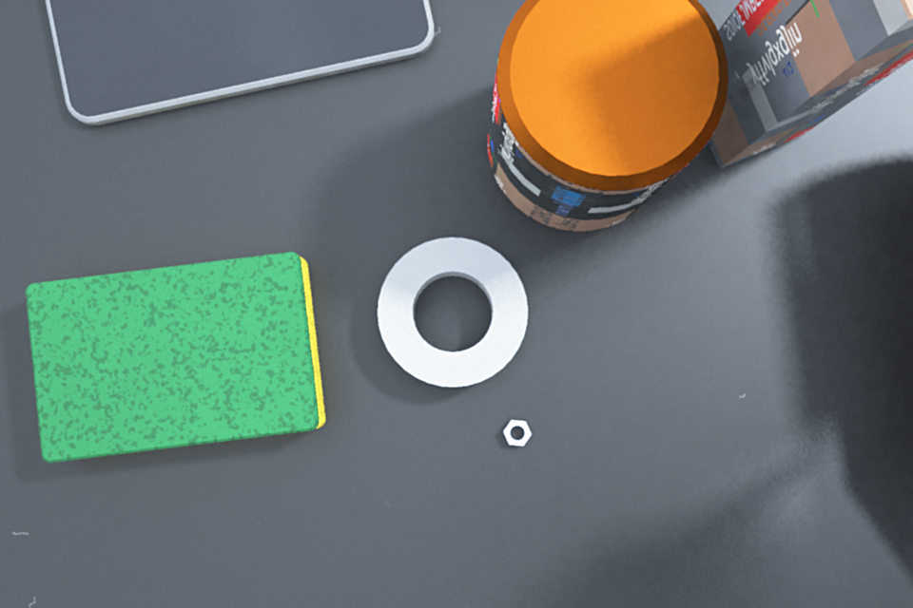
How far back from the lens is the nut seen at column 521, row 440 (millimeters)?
448
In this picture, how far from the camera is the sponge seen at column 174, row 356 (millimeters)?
430
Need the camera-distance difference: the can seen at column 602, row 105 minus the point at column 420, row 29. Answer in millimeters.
-105
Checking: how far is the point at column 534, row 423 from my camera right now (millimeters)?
453
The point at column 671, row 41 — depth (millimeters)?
352
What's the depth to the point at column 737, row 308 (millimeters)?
456
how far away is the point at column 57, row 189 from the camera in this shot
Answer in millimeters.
460
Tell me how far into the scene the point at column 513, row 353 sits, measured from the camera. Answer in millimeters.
436
